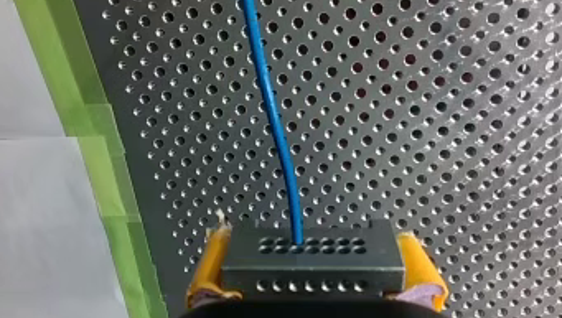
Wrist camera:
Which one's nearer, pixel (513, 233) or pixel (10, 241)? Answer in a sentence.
Between pixel (513, 233) and pixel (10, 241), the one more in the foreground is pixel (513, 233).
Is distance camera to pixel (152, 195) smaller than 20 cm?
no
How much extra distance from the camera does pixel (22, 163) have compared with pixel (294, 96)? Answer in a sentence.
The additional distance from the camera to pixel (22, 163), beyond pixel (294, 96), is 7.8 cm.
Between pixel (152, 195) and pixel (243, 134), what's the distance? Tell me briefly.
Pixel (152, 195) and pixel (243, 134) sit about 10.8 cm from each other.
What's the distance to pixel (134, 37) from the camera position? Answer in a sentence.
In this image, the depth of pixel (134, 37) is roughly 41.0 cm.
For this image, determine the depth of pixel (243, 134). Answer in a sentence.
From the look of it, pixel (243, 134) is 42.6 cm from the camera.
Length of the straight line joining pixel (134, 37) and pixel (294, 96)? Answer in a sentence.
The direct distance between pixel (134, 37) and pixel (294, 96) works out to 13.7 cm.
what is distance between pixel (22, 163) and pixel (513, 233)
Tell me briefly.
The distance from pixel (22, 163) to pixel (513, 233) is 44.9 cm.
